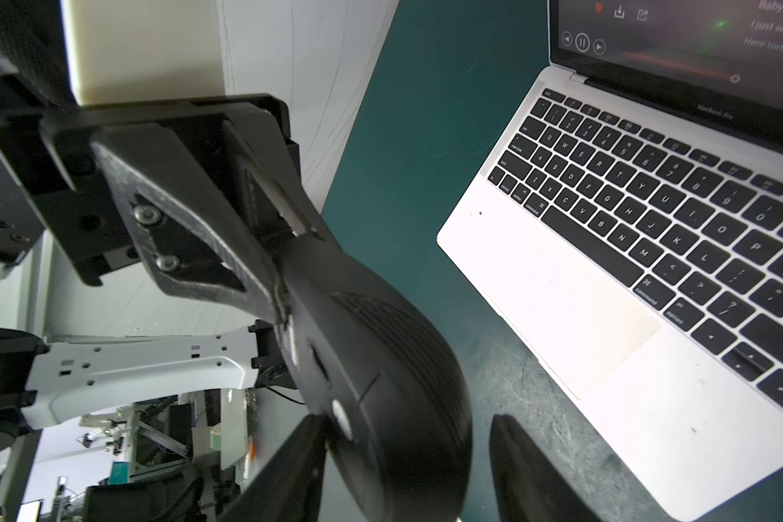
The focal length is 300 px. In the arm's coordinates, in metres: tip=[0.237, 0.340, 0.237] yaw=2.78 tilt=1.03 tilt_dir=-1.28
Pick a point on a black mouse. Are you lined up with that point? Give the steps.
Black mouse: pixel (391, 372)
Where the gripper would land, going straight down: (402, 434)
Gap right in the image ≈ 0.021 m (measured parallel to the ground, though from here the point appears left of the landing spot)
Gap up in the image ≈ 0.019 m
Image right, in the arm's axes = (cos(yaw), sin(yaw)) = (cos(2.78), sin(2.78)) = (-0.935, 0.354)
Image up, in the arm's axes = (-sin(yaw), cos(yaw)) = (-0.354, -0.935)
Move = gap right * image right + gap up * image up = 0.021 * (-0.935, 0.354) + 0.019 * (-0.354, -0.935) = (-0.026, -0.010) m
Target = tip + move = (0.237, 0.340) + (-0.026, -0.010) = (0.211, 0.330) m
Distance to move = sqrt((-0.026)^2 + (-0.010)^2) = 0.028 m
Lined up (within 0.02 m)? 0.028 >= 0.02, so no
